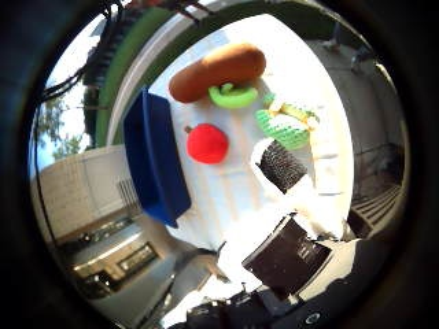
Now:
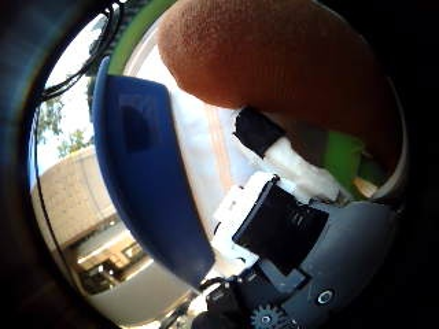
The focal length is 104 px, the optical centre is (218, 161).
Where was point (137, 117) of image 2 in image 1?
[158, 109]
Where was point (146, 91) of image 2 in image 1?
[160, 100]
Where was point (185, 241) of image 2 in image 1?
[171, 169]
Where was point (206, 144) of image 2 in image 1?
[183, 120]
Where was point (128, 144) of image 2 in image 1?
[155, 117]
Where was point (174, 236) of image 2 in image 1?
[166, 161]
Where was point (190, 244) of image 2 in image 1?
[173, 172]
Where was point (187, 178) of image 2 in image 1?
[175, 139]
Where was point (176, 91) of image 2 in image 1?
[172, 101]
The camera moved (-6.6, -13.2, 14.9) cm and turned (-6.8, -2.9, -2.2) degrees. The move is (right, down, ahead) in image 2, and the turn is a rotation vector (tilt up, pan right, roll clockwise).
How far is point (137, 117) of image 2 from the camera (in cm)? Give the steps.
Match in image 1: (158, 109)
Lens distortion: too large to triangulate
Depth ≈ 8.3 cm
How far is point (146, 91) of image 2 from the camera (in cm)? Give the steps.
Match in image 1: (160, 100)
Lens distortion: too large to triangulate
Depth ≈ 8.7 cm
